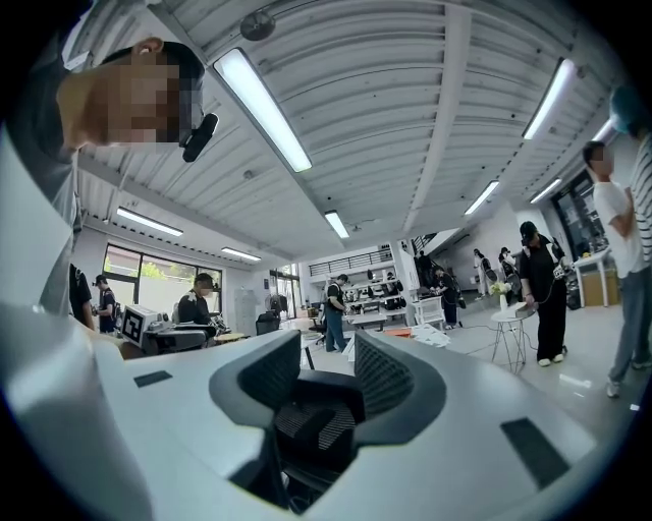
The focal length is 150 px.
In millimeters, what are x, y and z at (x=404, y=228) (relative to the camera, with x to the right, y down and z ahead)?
(2228, -860, 4125)

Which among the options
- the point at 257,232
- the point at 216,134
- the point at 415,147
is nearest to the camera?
the point at 216,134

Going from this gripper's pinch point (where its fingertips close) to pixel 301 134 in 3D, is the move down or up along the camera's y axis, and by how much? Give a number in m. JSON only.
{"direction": "up", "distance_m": 1.377}

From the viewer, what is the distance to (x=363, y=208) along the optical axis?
3.02 meters

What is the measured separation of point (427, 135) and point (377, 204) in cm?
159.6

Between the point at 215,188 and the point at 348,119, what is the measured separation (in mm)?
1976

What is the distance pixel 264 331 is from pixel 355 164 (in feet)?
10.67

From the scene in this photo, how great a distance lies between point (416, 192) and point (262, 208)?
114.27 inches

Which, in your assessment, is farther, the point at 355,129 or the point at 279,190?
the point at 279,190

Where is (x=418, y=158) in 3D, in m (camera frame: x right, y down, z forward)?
(1.301, -1.445, 1.791)

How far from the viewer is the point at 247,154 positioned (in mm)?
1444

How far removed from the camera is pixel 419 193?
8.183ft

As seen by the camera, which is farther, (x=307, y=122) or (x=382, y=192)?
(x=382, y=192)

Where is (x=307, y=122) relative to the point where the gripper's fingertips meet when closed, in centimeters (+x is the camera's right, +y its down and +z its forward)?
(-20.5, -142.5, 113.4)

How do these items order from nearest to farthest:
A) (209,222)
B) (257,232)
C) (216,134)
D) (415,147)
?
(216,134) < (415,147) < (209,222) < (257,232)

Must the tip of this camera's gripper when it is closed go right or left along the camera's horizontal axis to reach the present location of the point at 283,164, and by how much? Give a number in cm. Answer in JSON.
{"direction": "left", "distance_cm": 47.1}

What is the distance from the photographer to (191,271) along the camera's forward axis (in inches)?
145.59

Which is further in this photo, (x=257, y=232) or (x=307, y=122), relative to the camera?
(x=257, y=232)

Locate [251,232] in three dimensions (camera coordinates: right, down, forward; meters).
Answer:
(-1.785, -0.593, 3.307)

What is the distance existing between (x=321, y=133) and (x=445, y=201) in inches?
128.53

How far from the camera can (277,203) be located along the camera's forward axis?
97.55 inches

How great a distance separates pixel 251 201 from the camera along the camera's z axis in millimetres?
2296

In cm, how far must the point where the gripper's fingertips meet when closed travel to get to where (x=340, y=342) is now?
335.7

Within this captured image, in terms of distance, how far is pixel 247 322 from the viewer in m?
4.54

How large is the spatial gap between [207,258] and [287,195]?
3.61 meters

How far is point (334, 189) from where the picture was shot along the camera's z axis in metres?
2.37

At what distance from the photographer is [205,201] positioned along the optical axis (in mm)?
2000
